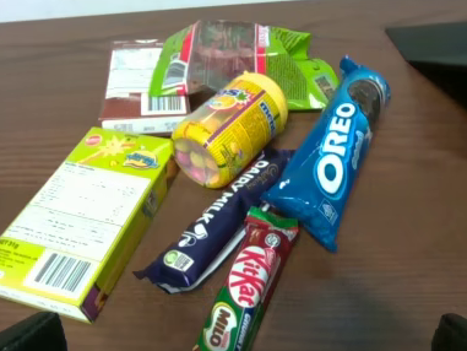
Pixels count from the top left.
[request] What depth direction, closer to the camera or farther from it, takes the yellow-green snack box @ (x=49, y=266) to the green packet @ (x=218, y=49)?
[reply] Farther
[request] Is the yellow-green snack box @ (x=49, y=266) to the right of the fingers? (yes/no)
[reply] No
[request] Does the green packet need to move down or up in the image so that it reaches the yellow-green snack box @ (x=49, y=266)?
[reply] Down
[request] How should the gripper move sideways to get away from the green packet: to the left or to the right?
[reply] Right
